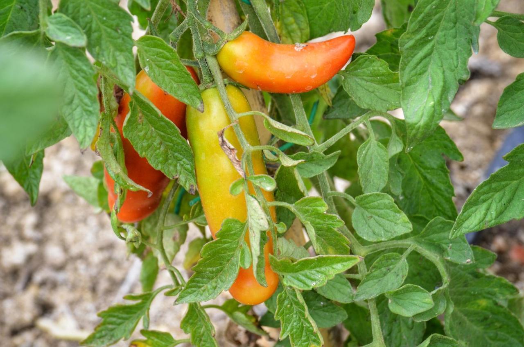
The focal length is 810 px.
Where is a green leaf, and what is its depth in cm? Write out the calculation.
Position in the image: (78, 91)
Endpoints: (67, 46), (88, 145)
Size in pixels = √((88 - 67)² + (145 - 46)²) = 101 px
Real size ≈ 5.1 cm
Distance = focal length × real size / size in pixels = 810 × 5.1 / 101 = 40.9 cm
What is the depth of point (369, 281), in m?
0.473
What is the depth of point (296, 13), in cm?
51.0
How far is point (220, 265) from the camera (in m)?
0.446
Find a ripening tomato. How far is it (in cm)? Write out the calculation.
Position in the image: (224, 177)
Endpoints: (208, 89), (254, 303)
Size in pixels = √((254 - 208)² + (303 - 89)²) = 219 px
Real size ≈ 12.5 cm
Distance = focal length × real size / size in pixels = 810 × 12.5 / 219 = 46.2 cm
